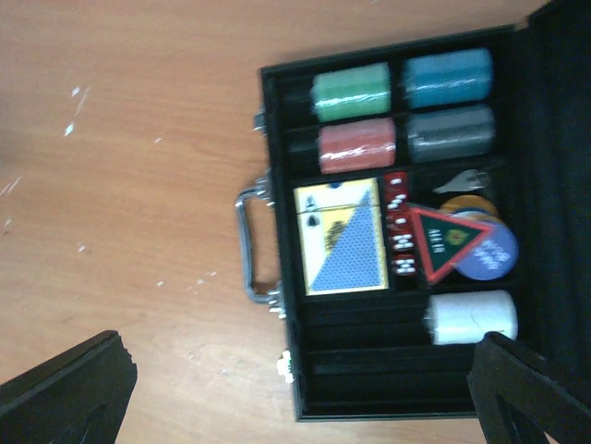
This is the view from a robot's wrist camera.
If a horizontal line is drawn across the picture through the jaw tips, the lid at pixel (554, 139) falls above it.
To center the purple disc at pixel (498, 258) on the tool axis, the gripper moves 6 inches to the right and 3 inches down.
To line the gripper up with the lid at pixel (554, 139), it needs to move 7 inches to the right.
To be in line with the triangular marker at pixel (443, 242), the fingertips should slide 4 inches to the right.
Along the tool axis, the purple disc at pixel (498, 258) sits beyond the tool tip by 7 inches.
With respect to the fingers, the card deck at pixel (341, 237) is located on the right.
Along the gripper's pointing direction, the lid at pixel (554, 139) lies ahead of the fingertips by 8 inches.
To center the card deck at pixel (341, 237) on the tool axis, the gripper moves 1 inch to the right and 3 inches down.
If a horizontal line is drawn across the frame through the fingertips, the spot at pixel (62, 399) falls below it.
